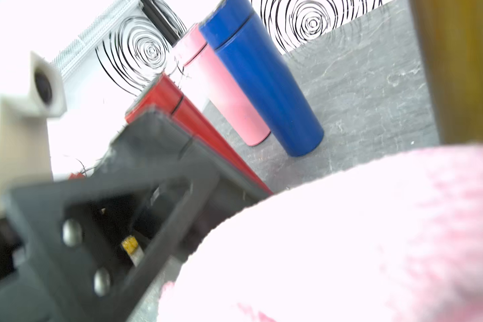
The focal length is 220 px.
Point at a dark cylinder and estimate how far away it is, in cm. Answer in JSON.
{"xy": [234, 31], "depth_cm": 24.5}
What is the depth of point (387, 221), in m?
0.046
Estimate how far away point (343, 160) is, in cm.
29.4
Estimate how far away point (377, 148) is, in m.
0.270
